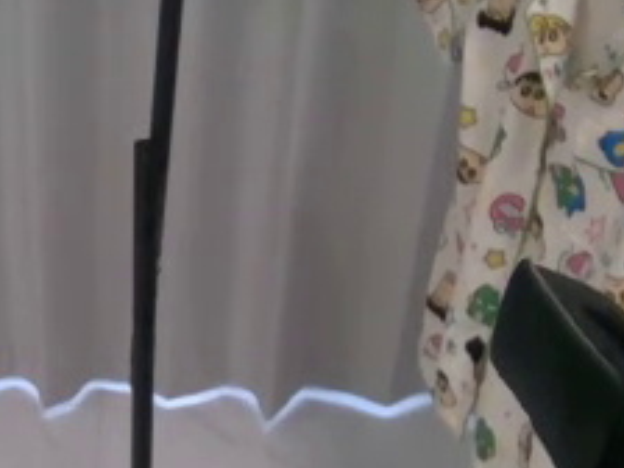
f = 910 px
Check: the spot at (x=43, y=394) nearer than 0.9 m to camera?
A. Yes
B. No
B
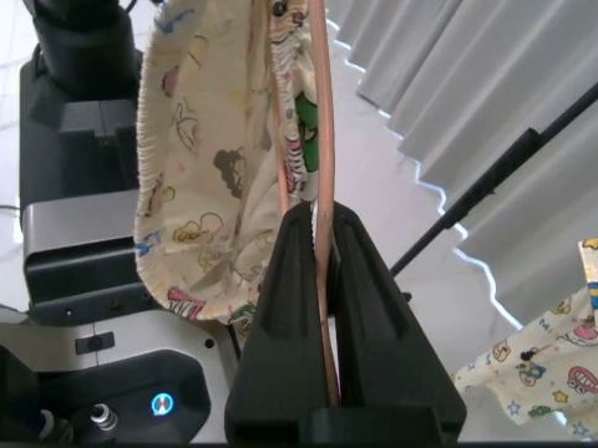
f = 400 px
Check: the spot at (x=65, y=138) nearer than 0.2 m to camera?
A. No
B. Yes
A
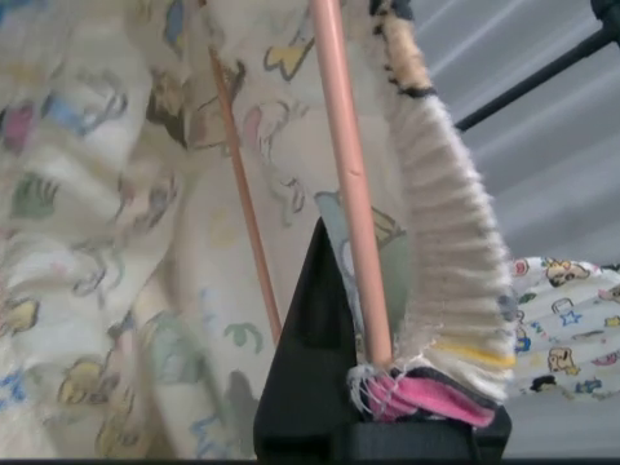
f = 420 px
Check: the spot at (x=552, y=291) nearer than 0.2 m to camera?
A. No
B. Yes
A
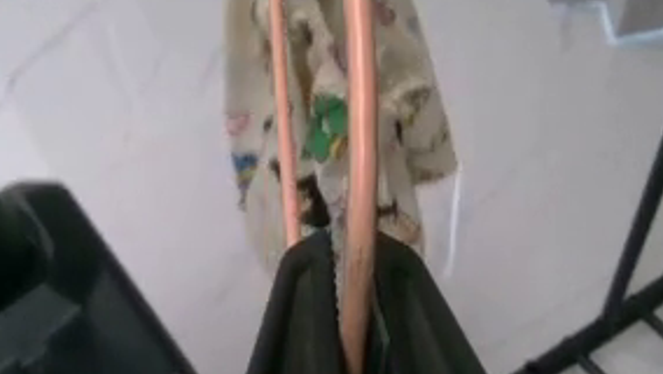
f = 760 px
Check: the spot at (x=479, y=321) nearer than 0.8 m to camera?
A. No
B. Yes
A
